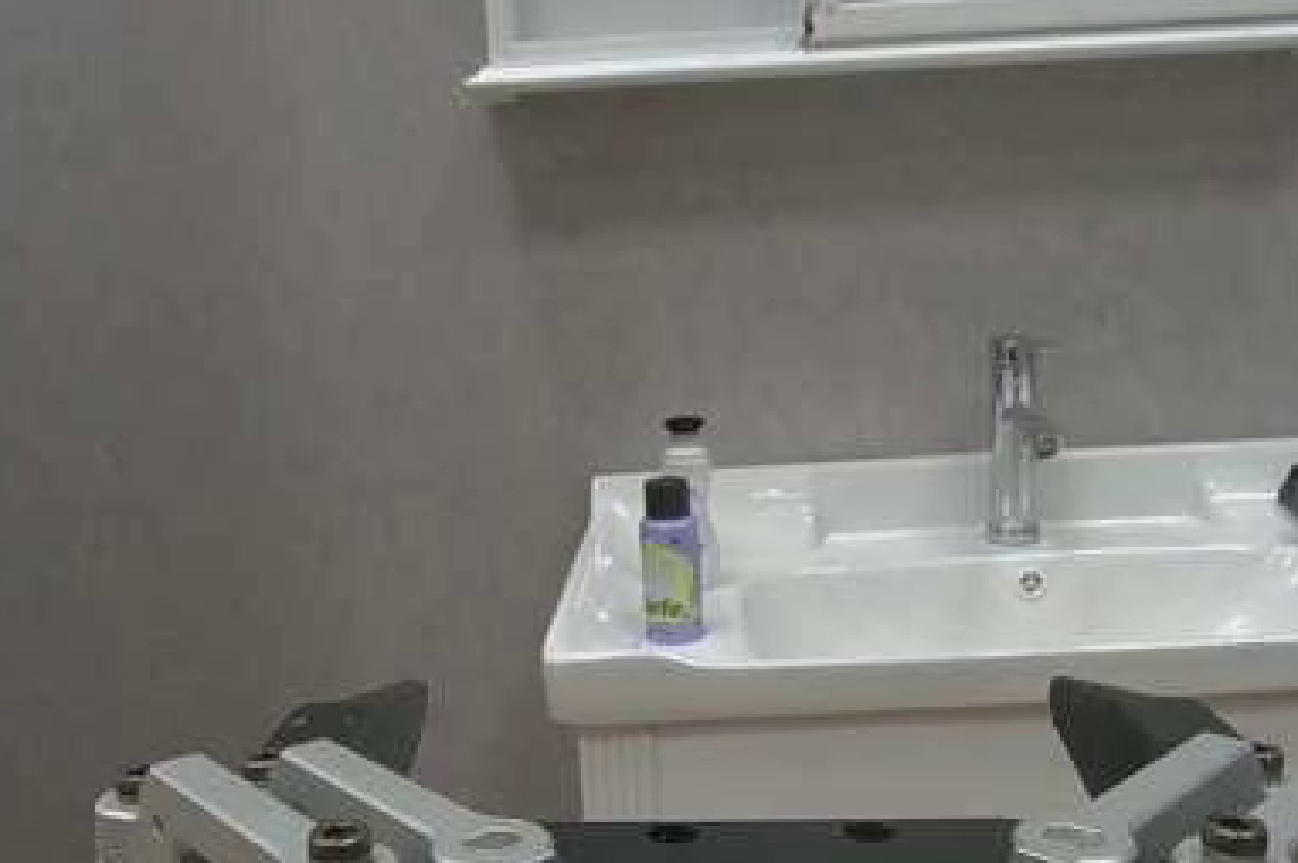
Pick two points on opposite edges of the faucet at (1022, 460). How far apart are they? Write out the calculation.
Actual size ≈ 19.4 cm
Opposite edges: (1021, 545), (1025, 338)
Size in pixels = √((1025 − 1021)² + (545 − 338)²) = 207 px
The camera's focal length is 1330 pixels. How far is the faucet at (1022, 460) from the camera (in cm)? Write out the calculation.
Distance from the camera = focal length × actual size ÷ size in pixels = 1330 × 19.4 ÷ 207 = 124.6 cm
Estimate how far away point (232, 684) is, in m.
1.340
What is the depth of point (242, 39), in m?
1.242
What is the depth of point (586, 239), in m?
1.268
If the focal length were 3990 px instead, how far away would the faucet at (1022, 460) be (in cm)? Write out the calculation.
Distance from the camera = focal length × actual size ÷ size in pixels = 3990 × 19.4 ÷ 207 = 373.9 cm
